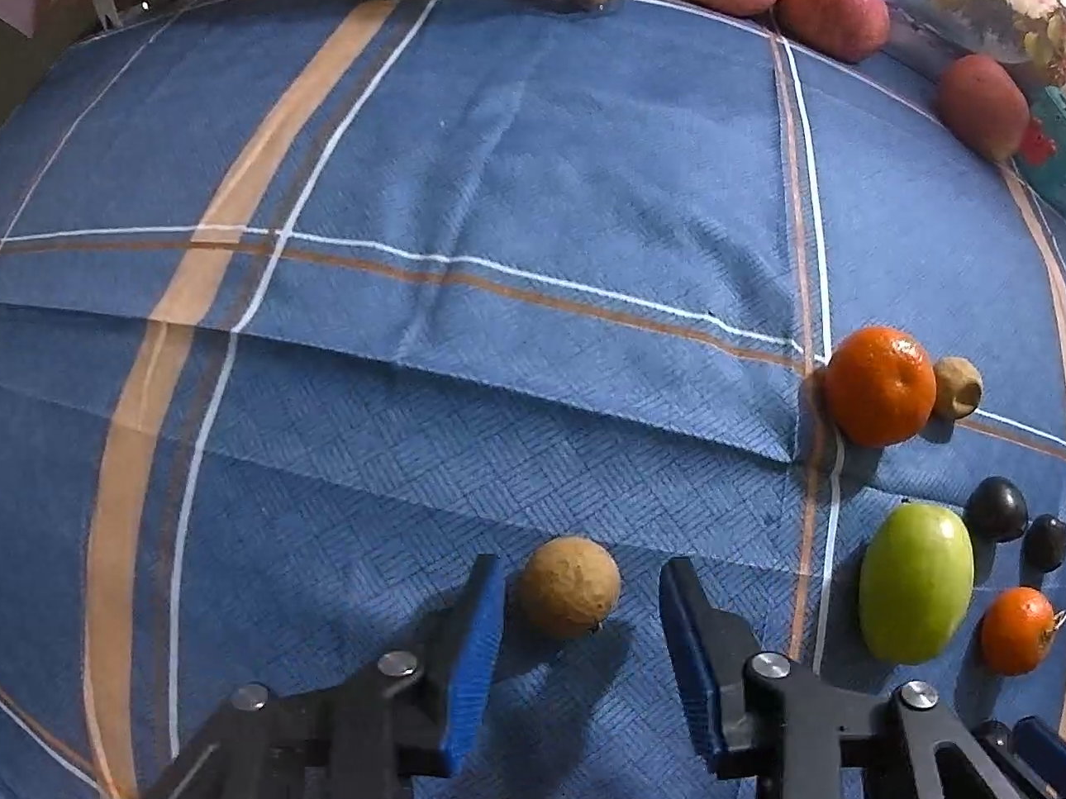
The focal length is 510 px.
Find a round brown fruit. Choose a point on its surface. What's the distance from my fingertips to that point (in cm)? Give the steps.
Where the fingertips would meet: at (576, 565), depth ~ 13.1 cm
Round brown fruit: at (569, 585), depth ~ 11.1 cm
Forward = object depth - fingertip depth = 11.1 - 13.1 = -2.0 cm
Right of the fingertips ~ -0.1 cm
Down from the fingertips ~ -0.1 cm
Total distance = sqrt(forward**2 + right**2 + down**2) = sqrt((-2.0)**2 + (-0.1)**2 + (-0.1)**2) = 2.0 cm
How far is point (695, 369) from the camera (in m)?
0.15
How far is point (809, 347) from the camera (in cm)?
16.2
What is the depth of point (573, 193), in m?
0.16
